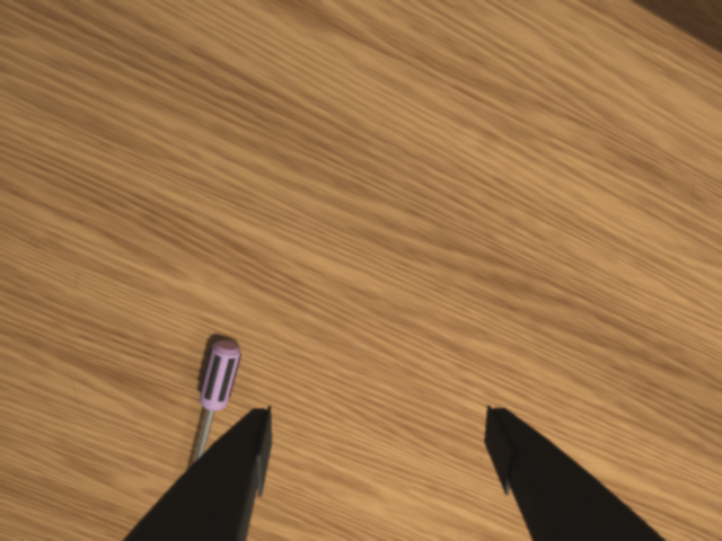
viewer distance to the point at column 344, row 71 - 37.2cm
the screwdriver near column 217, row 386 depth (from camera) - 41.2cm
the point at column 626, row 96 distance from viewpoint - 38.0cm
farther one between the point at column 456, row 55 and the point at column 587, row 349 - the point at column 587, row 349
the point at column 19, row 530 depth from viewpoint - 47.0cm
